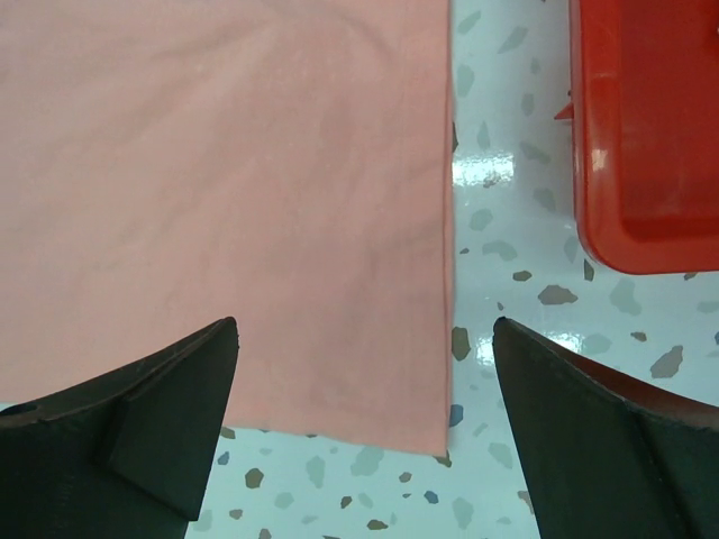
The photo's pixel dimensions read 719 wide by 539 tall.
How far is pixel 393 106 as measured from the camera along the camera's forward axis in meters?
0.252

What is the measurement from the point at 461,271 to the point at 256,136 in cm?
14.6

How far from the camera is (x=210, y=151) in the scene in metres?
0.271

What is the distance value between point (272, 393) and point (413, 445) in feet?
0.314

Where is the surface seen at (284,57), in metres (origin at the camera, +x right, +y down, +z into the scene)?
(-0.049, -0.128, 0.257)

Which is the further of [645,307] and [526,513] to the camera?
[526,513]

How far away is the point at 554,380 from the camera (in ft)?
0.332

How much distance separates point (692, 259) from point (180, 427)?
7.27 inches

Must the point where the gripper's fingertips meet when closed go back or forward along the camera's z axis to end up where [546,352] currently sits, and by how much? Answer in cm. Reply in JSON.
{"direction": "back", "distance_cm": 4.1}

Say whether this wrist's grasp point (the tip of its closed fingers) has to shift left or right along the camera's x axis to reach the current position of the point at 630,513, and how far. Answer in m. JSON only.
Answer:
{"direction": "right", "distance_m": 0.045}

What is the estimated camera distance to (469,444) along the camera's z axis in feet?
0.885

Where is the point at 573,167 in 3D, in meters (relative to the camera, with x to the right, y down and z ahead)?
(0.113, -0.060, 0.241)

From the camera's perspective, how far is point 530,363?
0.116 metres

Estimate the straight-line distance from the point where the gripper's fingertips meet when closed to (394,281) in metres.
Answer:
0.117

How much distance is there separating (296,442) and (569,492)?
22.2 centimetres

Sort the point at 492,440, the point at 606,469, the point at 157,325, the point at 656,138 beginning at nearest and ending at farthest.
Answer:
the point at 606,469 < the point at 656,138 < the point at 492,440 < the point at 157,325

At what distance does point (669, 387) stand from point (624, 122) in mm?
150

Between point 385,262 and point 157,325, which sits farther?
point 157,325

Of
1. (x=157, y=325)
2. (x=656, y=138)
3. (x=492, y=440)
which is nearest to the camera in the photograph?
(x=656, y=138)

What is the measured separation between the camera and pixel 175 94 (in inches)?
10.64

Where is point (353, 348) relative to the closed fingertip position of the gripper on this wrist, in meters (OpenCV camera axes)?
(-0.008, 0.027, 0.124)

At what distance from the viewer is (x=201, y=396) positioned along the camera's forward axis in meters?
0.117

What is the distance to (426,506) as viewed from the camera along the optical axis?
0.279 m

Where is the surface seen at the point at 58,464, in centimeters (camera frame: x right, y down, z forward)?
(-4.5, 2.7, 6.4)

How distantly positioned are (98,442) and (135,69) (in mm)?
273

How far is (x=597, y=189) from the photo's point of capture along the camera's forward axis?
168 millimetres
